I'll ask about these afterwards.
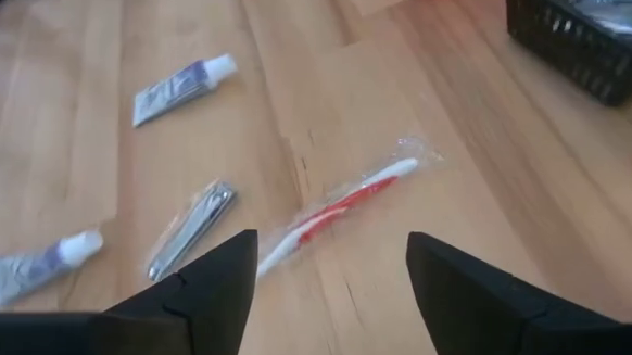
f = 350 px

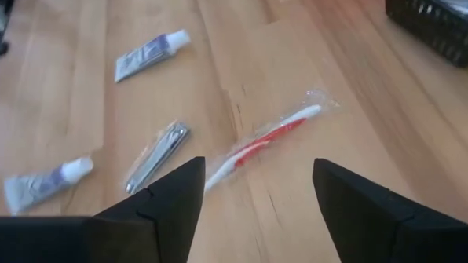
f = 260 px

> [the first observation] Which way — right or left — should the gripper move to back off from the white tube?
Right
